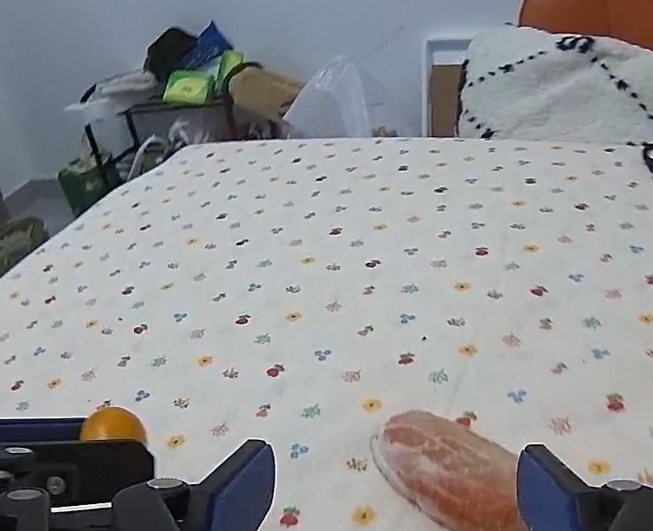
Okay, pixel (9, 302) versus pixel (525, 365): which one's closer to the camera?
pixel (525, 365)
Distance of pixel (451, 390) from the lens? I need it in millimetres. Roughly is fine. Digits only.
243
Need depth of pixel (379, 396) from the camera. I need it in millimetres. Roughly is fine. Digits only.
250
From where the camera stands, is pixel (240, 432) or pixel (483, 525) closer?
pixel (483, 525)
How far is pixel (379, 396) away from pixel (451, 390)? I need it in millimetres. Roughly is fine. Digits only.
28
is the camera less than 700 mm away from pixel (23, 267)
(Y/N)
Y.
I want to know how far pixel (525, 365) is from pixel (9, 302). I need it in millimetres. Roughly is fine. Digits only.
316
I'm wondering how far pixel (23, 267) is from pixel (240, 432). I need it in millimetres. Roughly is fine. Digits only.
261
